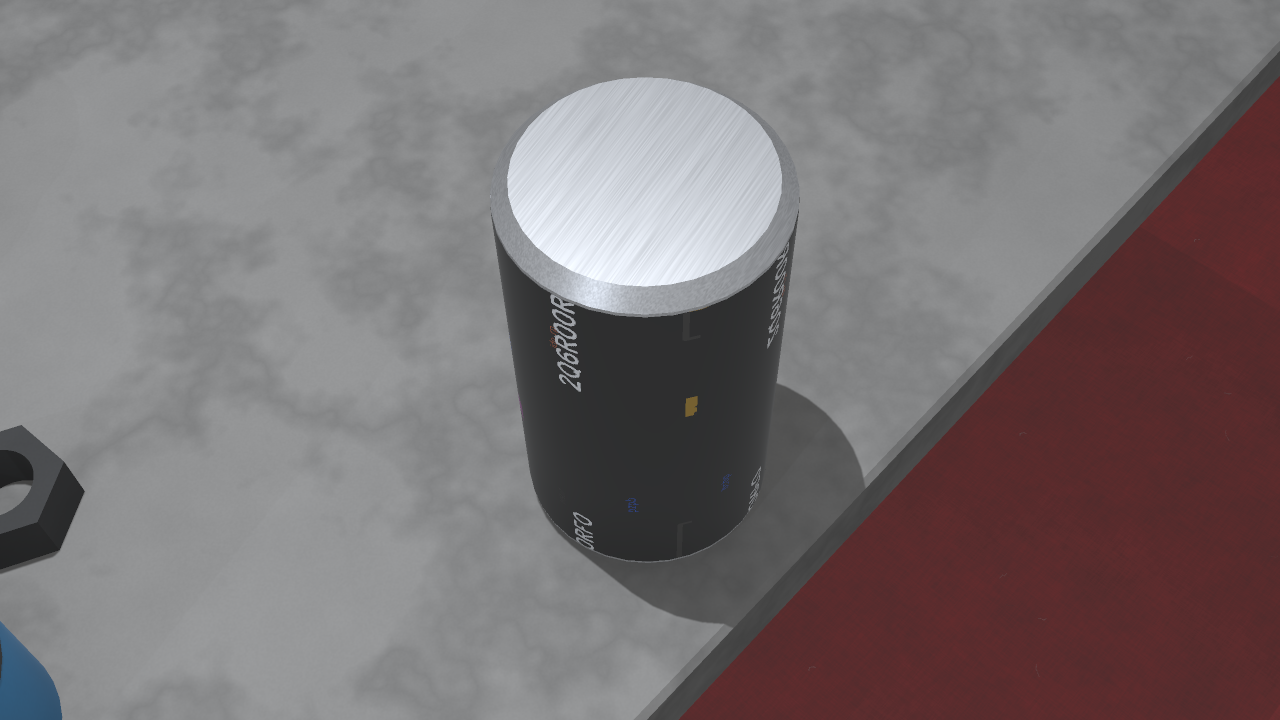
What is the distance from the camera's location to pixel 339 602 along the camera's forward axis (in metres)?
0.377

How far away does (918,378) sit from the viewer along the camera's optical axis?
41.5 cm

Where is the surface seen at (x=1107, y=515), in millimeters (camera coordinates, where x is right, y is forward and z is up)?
(443, 1340, -147)

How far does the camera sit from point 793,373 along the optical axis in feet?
1.365

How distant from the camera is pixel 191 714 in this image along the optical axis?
0.360 meters

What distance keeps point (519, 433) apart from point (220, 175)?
0.465ft

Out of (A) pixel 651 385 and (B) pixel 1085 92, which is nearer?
(A) pixel 651 385

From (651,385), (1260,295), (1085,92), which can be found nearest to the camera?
(651,385)

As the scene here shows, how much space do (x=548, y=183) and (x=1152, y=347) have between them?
4.169ft

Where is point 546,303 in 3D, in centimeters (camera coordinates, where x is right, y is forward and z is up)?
(-1.9, 29.2, 1.2)

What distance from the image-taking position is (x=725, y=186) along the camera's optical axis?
0.296 metres

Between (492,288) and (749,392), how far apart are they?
0.434 ft

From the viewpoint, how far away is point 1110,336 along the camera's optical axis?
1.454 metres

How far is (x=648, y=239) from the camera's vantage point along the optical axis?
28.9 centimetres

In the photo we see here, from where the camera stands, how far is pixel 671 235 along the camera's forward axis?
289 mm

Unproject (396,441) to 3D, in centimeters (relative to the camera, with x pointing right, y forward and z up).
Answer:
(-7.0, 40.4, -2.3)

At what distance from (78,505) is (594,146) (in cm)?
19.2

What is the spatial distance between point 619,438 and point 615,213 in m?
0.058

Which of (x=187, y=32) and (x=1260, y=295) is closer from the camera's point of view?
(x=187, y=32)

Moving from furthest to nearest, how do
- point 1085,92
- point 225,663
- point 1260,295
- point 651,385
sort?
point 1260,295 > point 1085,92 > point 225,663 > point 651,385

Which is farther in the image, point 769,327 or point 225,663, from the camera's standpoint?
point 225,663

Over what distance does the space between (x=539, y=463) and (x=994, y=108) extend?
0.213m

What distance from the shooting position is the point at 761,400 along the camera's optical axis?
1.109ft
